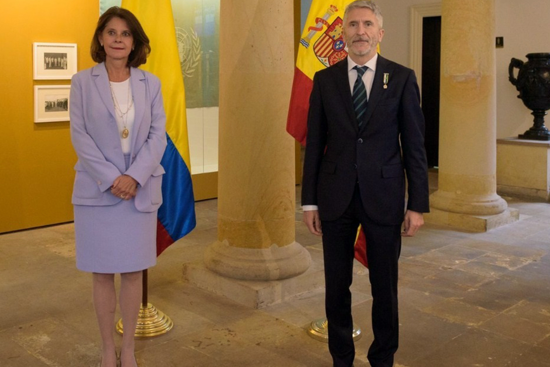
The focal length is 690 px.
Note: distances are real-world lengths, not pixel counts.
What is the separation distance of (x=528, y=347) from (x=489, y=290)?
110 centimetres

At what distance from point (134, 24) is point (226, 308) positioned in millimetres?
2024

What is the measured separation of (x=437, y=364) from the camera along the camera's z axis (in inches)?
143

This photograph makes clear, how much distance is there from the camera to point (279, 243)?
15.5ft

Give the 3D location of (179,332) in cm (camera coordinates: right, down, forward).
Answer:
(-56, 86, 403)

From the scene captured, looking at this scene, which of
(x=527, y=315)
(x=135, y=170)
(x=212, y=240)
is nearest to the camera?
(x=135, y=170)

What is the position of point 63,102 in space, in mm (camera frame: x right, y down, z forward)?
(-2151, -827, 6956)

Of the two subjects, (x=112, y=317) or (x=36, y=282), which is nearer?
(x=112, y=317)

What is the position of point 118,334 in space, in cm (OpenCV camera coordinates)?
(-90, 87, 397)

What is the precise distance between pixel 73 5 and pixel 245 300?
395 cm

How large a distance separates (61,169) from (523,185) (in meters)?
5.72

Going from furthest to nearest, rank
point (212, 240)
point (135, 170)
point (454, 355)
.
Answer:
1. point (212, 240)
2. point (454, 355)
3. point (135, 170)

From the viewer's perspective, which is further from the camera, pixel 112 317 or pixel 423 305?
pixel 423 305

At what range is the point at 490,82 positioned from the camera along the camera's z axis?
7.21 metres

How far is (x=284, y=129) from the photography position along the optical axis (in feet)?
15.1

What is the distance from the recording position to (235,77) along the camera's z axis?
4525 mm

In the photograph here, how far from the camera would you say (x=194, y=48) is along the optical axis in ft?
27.0

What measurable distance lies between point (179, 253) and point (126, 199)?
2879mm

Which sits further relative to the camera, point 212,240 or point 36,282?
point 212,240

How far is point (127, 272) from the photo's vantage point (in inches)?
128

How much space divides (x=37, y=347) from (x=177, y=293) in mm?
1220

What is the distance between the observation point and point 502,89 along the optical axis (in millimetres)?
10190

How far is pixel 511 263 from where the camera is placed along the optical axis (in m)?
5.73
